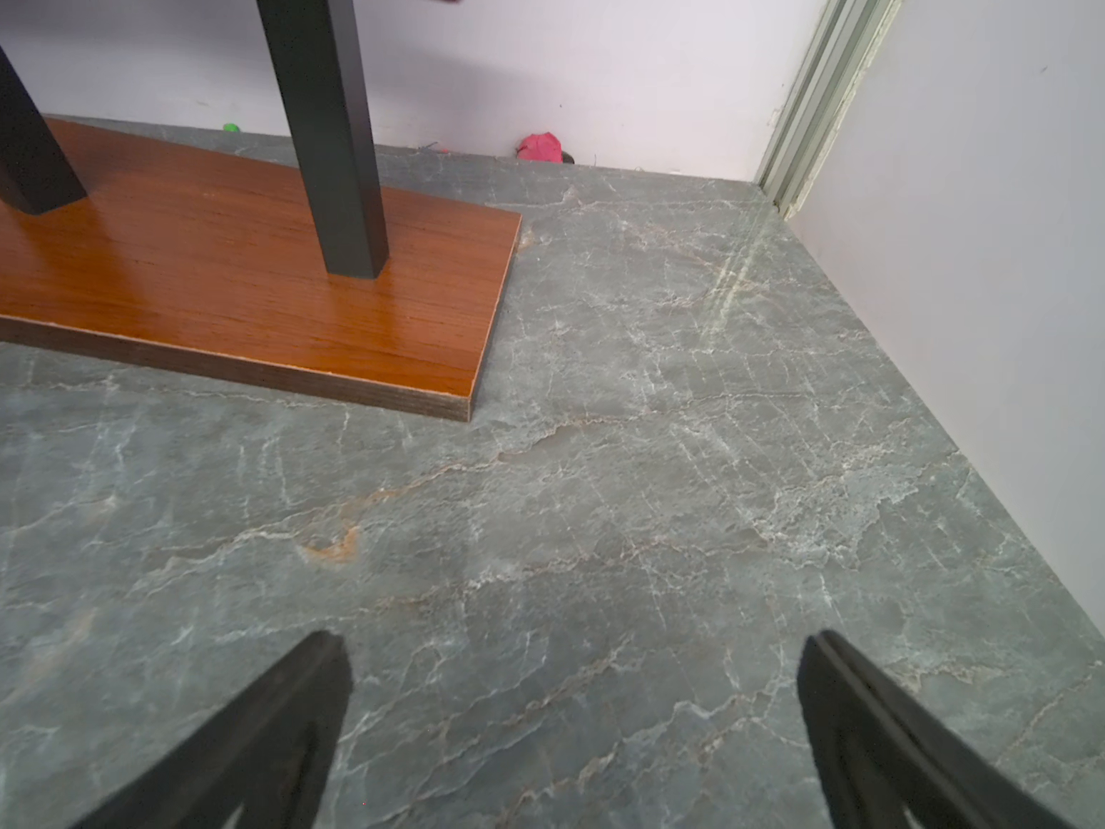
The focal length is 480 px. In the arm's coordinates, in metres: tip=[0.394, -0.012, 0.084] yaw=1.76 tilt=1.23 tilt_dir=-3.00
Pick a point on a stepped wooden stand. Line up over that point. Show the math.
Stepped wooden stand: at (215, 292)
Where the gripper would land: (531, 742)
Error right in the image ≈ -0.159 m
Error up in the image ≈ 0.155 m
Image right, in the arm's axes = (cos(yaw), sin(yaw)) = (cos(1.76), sin(1.76)) = (-0.188, 0.982)
Image up, in the arm's axes = (-sin(yaw), cos(yaw)) = (-0.982, -0.188)
Move = error right · image right + error up · image up = -0.159 · (-0.188, 0.982) + 0.155 · (-0.982, -0.188) = (-0.122, -0.185) m
Goal = tip + move = (0.394, -0.012) + (-0.122, -0.185) = (0.272, -0.197) m
Length of the move = √((-0.122)² + (-0.185)²) = 0.222 m
Lined up before the move (within 0.02 m)? 0.222 ≥ 0.02, so no
